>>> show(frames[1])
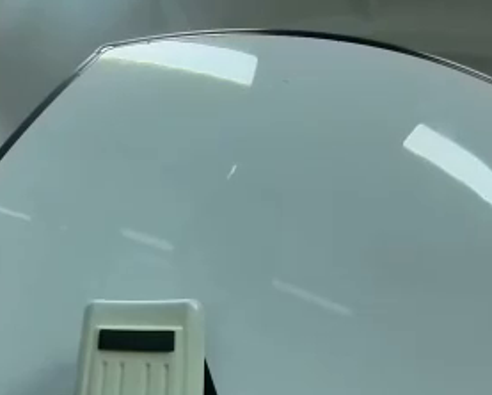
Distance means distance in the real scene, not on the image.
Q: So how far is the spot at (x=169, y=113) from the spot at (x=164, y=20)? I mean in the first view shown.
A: about 185.3 centimetres
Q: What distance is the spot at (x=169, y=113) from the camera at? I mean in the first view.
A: about 28.8 centimetres
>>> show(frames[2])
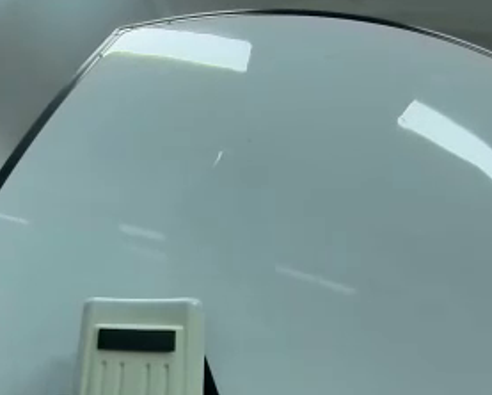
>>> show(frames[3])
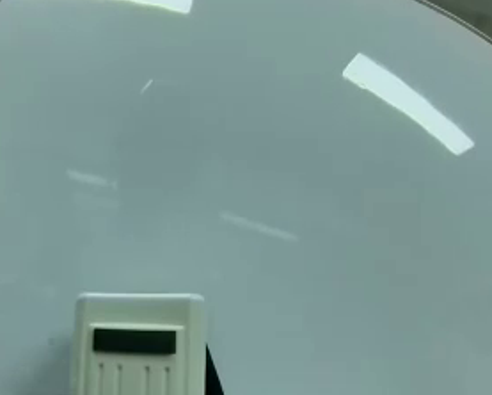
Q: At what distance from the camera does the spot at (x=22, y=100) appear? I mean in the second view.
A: about 183.9 centimetres
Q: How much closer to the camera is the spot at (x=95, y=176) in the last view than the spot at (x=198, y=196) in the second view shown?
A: 4.2 centimetres
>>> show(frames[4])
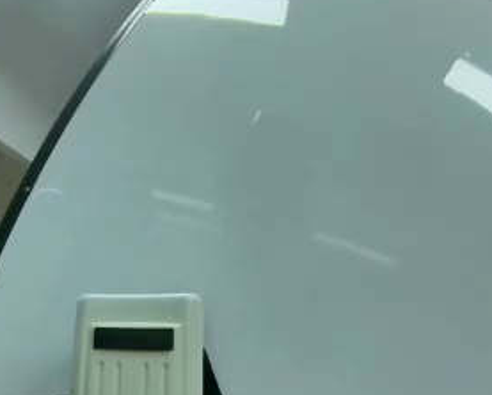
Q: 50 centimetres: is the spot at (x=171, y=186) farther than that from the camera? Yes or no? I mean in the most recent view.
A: no
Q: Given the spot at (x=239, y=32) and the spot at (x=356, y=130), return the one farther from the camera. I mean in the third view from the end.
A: the spot at (x=239, y=32)
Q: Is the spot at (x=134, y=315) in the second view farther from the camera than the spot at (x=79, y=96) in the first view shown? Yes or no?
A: no
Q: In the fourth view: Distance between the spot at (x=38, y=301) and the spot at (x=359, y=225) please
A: about 22.2 centimetres
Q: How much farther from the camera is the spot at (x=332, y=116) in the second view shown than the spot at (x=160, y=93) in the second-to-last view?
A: 5.4 centimetres
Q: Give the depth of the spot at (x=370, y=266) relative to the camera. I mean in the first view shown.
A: about 17.4 centimetres
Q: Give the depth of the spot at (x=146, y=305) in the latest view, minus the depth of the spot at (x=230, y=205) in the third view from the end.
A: -10.9 centimetres
